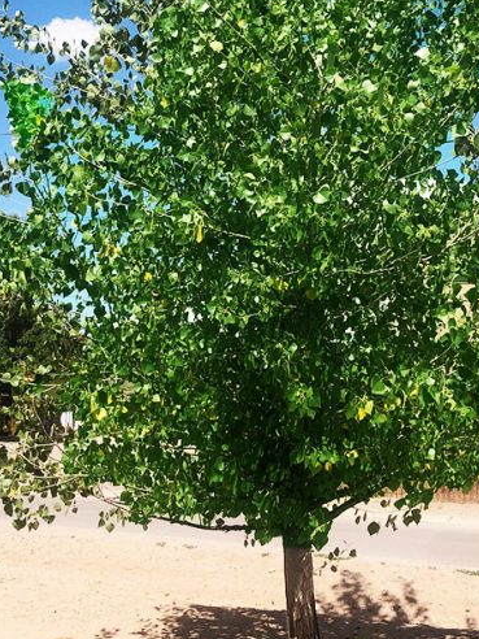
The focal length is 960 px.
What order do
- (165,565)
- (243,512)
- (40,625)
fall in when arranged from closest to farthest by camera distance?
(243,512) → (40,625) → (165,565)

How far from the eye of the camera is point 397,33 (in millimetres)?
5494

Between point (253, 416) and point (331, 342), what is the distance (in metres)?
0.66

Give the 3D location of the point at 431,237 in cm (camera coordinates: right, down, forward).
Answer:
(104, -45, 517)

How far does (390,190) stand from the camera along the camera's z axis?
5232 millimetres

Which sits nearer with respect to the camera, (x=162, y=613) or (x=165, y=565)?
(x=162, y=613)

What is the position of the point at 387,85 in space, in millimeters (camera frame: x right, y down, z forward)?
(784, -1239, 4978)

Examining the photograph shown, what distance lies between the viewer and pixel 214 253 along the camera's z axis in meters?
5.51

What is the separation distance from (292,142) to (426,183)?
1067 millimetres

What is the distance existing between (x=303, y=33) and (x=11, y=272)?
222 centimetres

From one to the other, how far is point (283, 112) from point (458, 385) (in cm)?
180

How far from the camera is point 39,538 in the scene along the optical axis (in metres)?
15.0

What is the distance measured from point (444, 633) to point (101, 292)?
6.31m

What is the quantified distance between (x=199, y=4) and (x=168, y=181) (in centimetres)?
109

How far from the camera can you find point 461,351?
5351 millimetres

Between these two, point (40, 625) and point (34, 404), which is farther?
point (40, 625)

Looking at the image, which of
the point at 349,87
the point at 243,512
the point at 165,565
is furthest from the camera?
the point at 165,565

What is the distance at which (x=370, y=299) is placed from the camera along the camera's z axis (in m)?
5.60

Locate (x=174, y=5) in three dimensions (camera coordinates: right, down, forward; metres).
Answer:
(-0.39, -1.88, 5.64)

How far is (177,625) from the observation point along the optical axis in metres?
10.4

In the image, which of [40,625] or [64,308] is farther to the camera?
[40,625]

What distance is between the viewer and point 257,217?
5185 millimetres

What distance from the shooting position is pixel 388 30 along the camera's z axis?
5528mm
